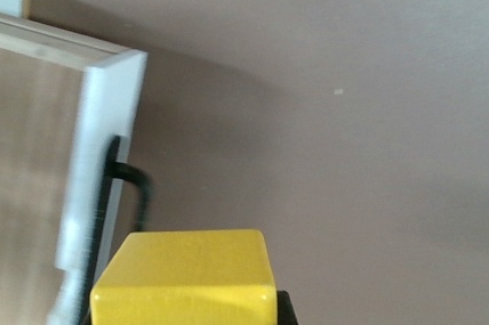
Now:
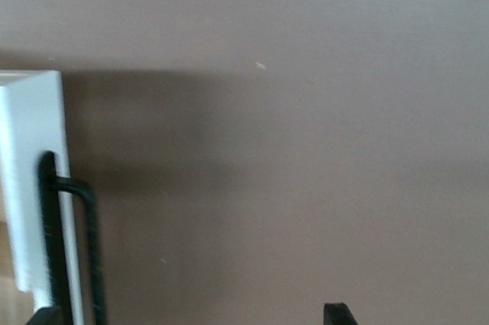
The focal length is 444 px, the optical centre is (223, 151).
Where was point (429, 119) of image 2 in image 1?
[488, 189]
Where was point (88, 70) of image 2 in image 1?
[161, 46]
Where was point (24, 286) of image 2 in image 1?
[62, 266]
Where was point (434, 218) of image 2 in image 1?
[461, 284]
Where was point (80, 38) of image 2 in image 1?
[162, 12]
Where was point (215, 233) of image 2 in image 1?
hidden
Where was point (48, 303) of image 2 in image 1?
[81, 284]
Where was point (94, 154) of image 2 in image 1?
[143, 131]
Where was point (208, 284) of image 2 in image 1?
hidden
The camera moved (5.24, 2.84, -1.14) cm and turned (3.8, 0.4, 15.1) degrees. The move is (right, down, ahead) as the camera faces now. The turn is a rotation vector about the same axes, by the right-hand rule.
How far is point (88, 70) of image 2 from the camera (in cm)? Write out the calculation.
Same point in image 1: (161, 46)
Lens distortion: small
Without the rotation = (161, 46) rotated by (-3.8, -0.4, -15.1) degrees = (138, 96)
Disparity in x = 138 - 88 = 50 px
Pixels from centre = 138 - 223 = -85 px
Depth = (focal length * move right - pixels from centre * move ahead) / disparity = (444 * 5.24 - (-85) * (-1.14)) / 50 = (2326.56 - 96.9) / 50 = 2229.66 / 50 = 44.6 cm
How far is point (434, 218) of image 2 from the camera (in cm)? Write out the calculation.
Same point in image 1: (461, 284)
Lens distortion: small
Without the rotation = (461, 284) rotated by (-3.8, -0.4, -15.1) degrees = (492, 248)
Disparity in x = 492 - 434 = 58 px
Pixels from centre = 492 - 223 = 269 px
Depth = (focal length * move right - pixels from centre * move ahead) / disparity = (444 * 5.24 - 269 * (-1.14)) / 58 = (2326.56 - (-306.66)) / 58 = 2633.22 / 58 = 45.4 cm
